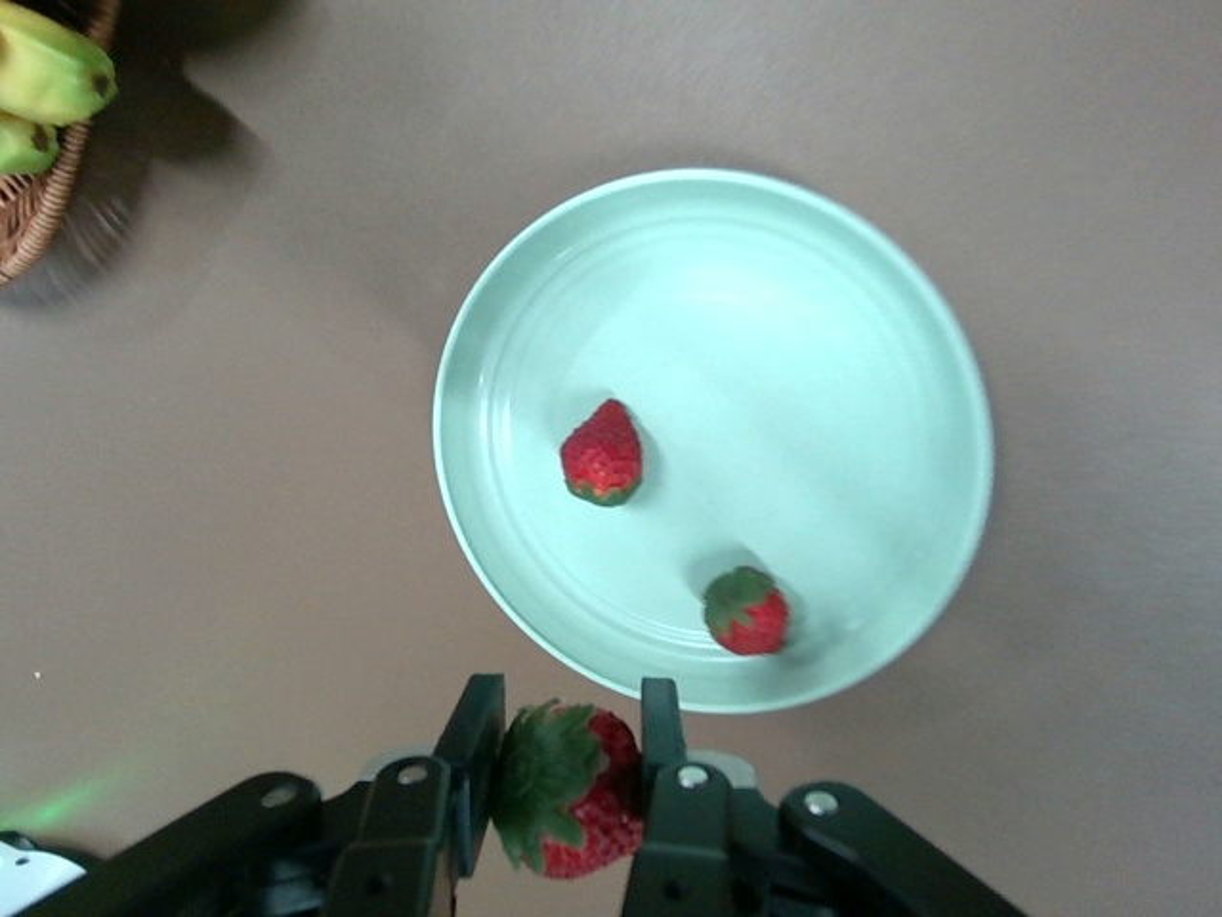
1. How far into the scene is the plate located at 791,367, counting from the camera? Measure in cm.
~26.2 centimetres.
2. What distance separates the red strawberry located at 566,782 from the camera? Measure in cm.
~13.0 centimetres.
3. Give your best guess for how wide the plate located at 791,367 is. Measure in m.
~0.199 metres.
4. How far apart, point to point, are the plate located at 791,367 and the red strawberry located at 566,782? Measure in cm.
~17.5 centimetres.
